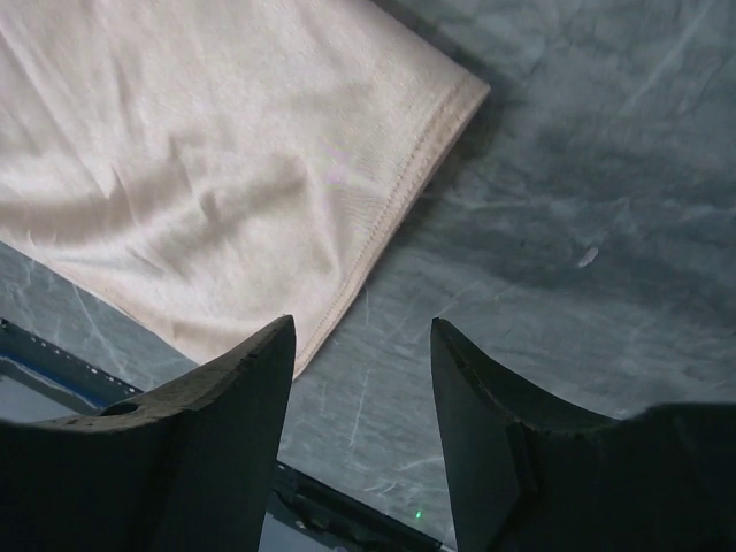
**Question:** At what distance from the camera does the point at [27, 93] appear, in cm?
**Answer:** 19.7 centimetres

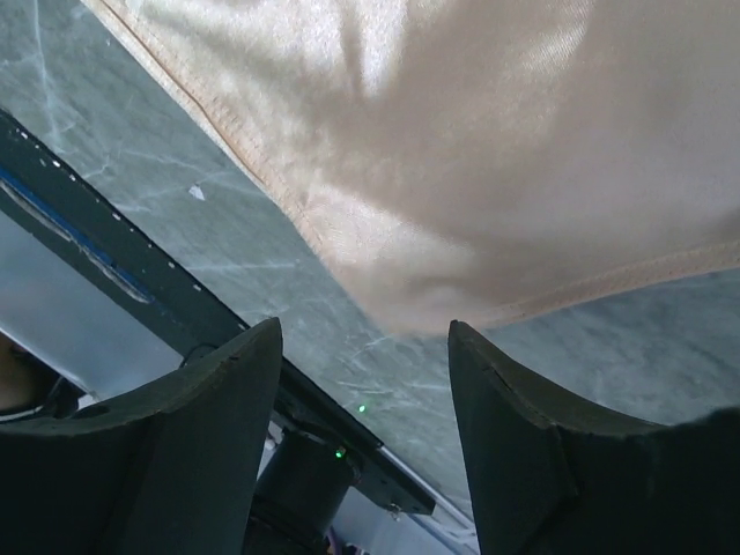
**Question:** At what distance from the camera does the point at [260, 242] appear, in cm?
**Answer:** 22.5 centimetres

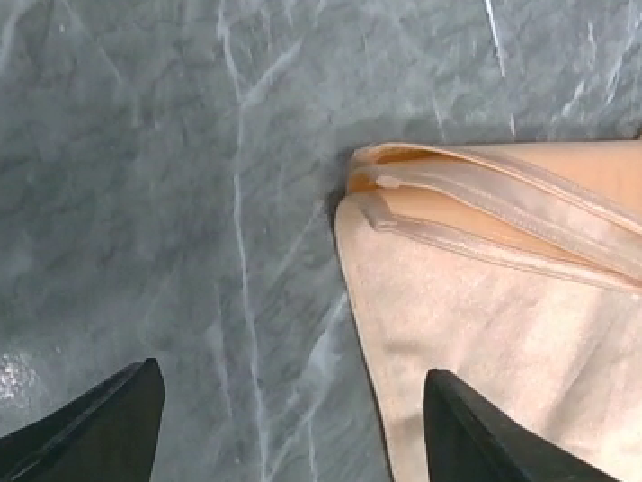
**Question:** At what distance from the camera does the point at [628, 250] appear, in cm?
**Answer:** 29.7 centimetres

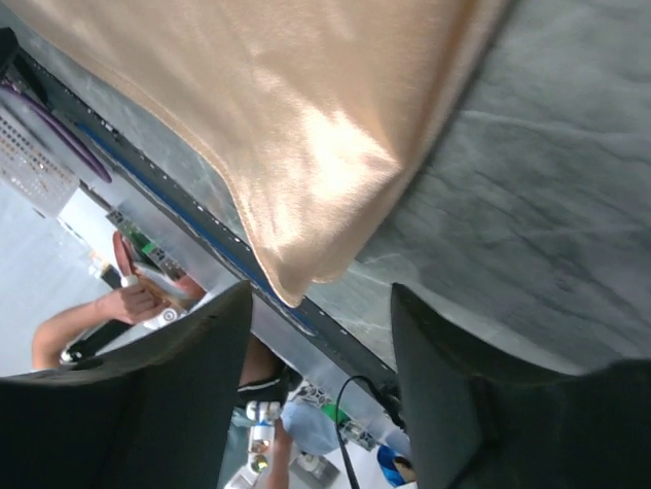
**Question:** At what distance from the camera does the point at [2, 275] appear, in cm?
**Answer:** 250.8 centimetres

